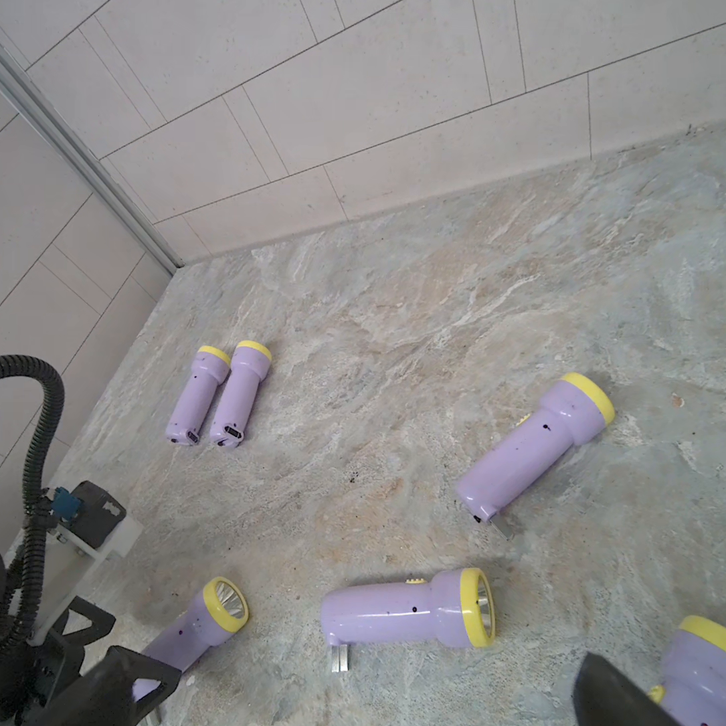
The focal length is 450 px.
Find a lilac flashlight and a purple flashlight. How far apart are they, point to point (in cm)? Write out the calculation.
Lilac flashlight: pixel (208, 375), depth ≈ 57.8 cm
Purple flashlight: pixel (725, 684), depth ≈ 21.4 cm
Difference across the image ≈ 39.7 cm
Depth difference = 57.8 - 21.4 = 36.4 cm
Total distance = sqrt(difference across the image^2 + depth difference^2) = sqrt(39.7^2 + 36.4^2) = 53.9 cm
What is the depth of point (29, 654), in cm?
26.9
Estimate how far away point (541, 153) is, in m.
0.536
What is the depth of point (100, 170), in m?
0.766
